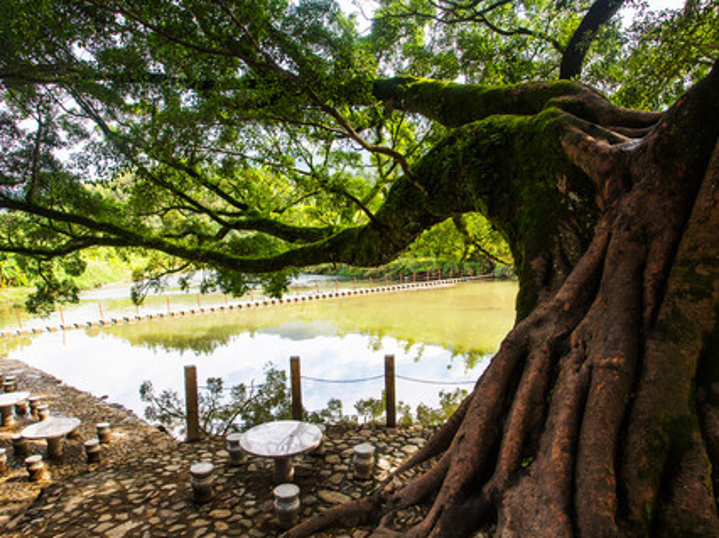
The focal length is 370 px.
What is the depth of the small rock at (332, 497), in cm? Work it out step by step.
Opposite edges: (317, 494), (351, 500)
True span ≈ 34.9 cm
Apparent span = √((351 - 317)² + (500 - 494)²) = 35 px
Depth = focal length · true span / apparent span = 370 · 34.9 / 35 = 368.9 cm
